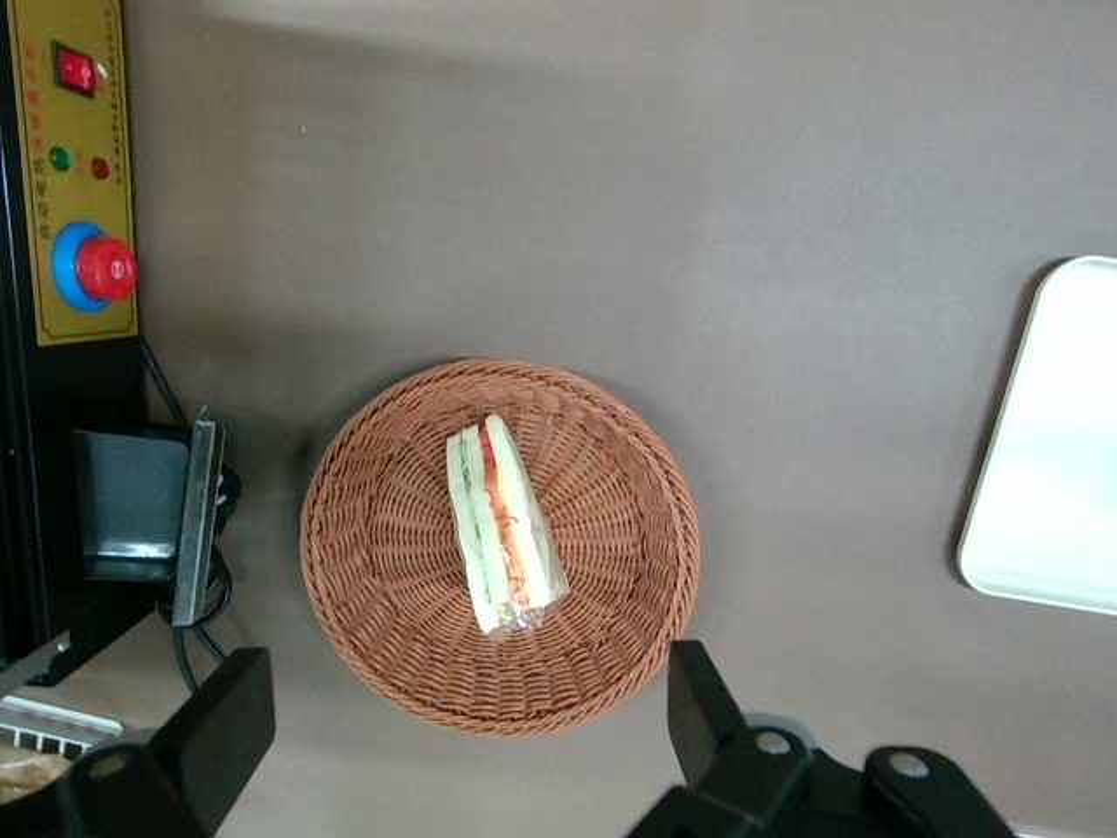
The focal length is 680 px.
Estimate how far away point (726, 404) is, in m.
0.52
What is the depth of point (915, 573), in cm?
54.5
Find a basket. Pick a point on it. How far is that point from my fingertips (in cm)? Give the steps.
Where the fingertips would meet: pixel (512, 644), depth ≈ 16.3 cm
Basket: pixel (381, 563), depth ≈ 54.5 cm
Ahead = object depth − fingertip depth = 54.5 − 16.3 = 38.2 cm
Right of the fingertips ≈ -13.4 cm
Down from the fingertips ≈ 5.7 cm
Straight-line distance = √(ahead² + right² + down²) = √(38.2² + (-13.4)² + 5.7²) = 40.9 cm
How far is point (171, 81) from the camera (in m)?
0.48
